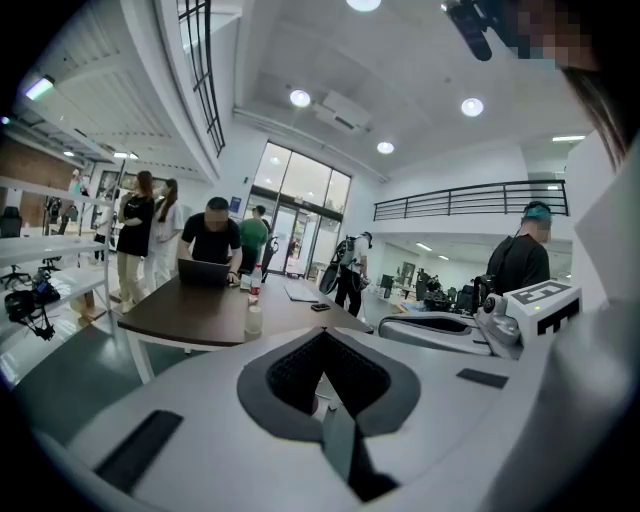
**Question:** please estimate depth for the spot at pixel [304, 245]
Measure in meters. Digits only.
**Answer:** 5.10

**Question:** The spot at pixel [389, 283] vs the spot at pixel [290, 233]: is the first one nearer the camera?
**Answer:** no

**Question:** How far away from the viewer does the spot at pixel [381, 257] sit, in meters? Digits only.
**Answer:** 6.16

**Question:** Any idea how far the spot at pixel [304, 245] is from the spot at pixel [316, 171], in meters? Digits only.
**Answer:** 2.69

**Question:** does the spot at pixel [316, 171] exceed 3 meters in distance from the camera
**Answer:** yes

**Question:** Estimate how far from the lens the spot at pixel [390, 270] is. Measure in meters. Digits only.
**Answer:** 6.14

